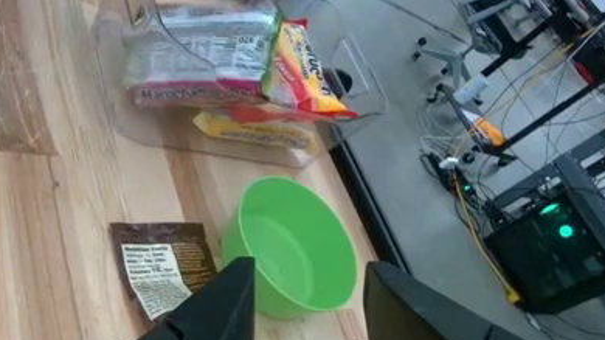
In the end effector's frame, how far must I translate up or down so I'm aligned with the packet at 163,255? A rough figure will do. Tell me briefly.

You'd move 12 cm down.

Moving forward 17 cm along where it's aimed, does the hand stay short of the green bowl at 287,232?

Yes

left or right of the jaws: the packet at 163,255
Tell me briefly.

The packet at 163,255 is positioned to the gripper's left.

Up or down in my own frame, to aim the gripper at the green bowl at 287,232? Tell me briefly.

Move the gripper down.

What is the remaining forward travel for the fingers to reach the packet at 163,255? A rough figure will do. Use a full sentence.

To be level with the packet at 163,255, the gripper must still advance 23 cm.

